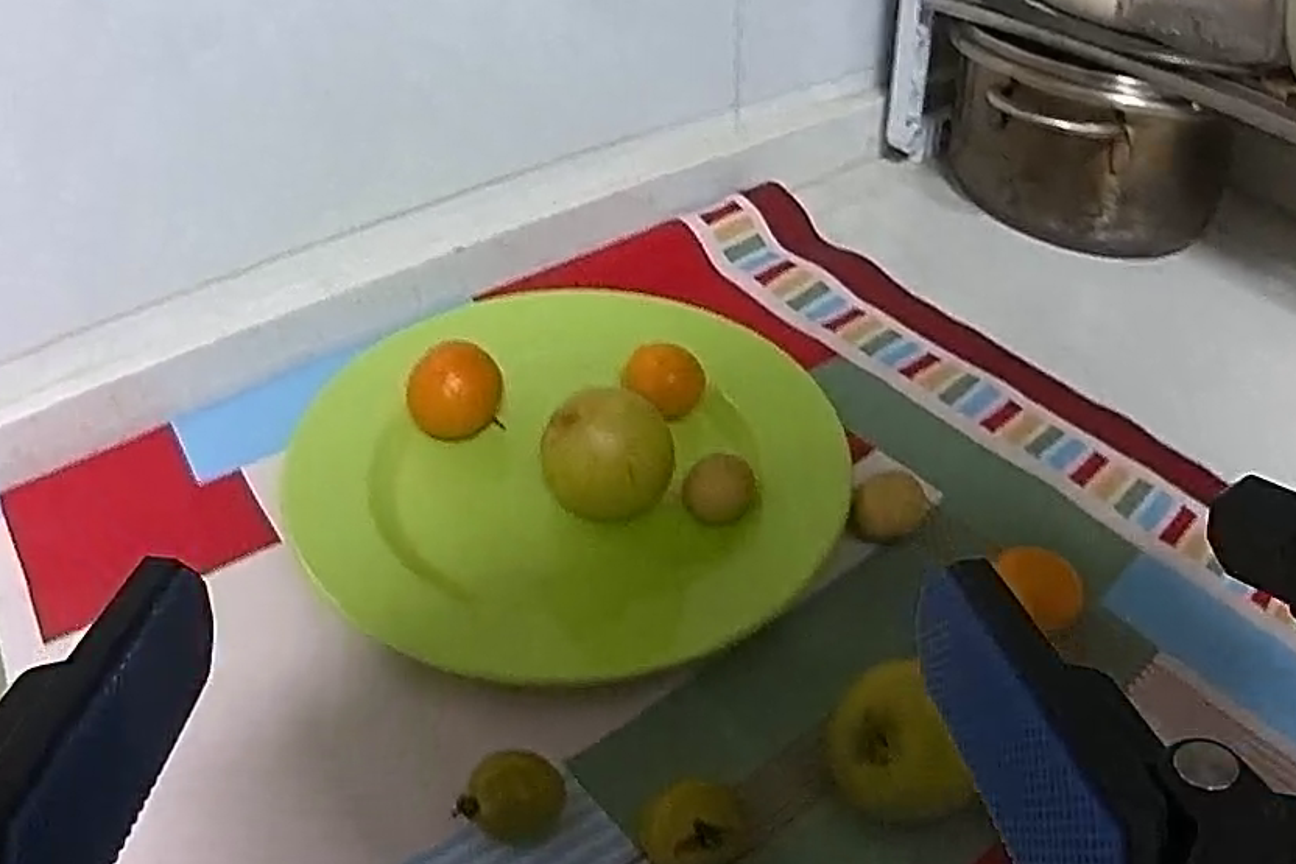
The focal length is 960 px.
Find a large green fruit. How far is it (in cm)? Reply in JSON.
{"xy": [608, 456], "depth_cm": 33.3}
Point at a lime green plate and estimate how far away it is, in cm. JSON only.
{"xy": [421, 573], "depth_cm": 33.0}
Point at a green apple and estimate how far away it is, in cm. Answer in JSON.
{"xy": [888, 737], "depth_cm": 23.4}
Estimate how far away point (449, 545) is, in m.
0.347
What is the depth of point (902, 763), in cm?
22.7
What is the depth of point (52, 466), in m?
0.369
